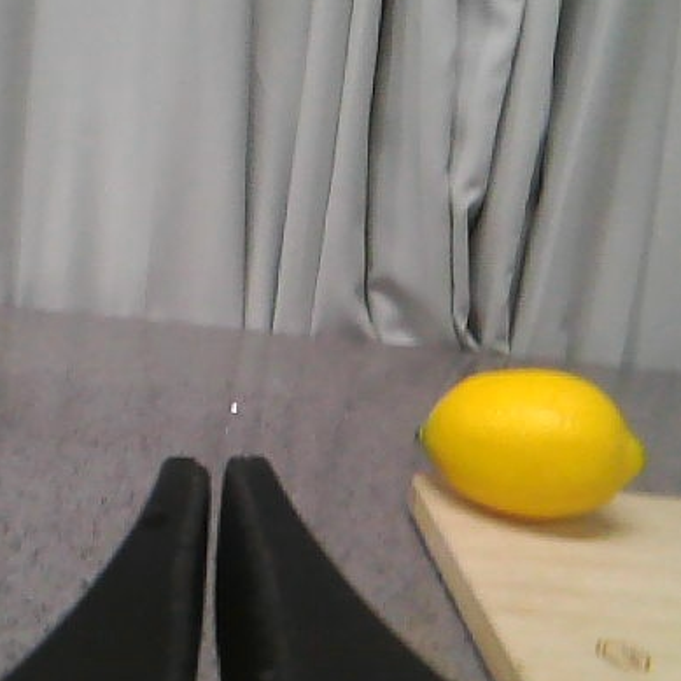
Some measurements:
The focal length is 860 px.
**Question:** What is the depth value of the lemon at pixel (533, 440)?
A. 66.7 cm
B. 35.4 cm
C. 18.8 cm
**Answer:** B

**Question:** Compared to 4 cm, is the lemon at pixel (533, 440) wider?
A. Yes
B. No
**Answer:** A

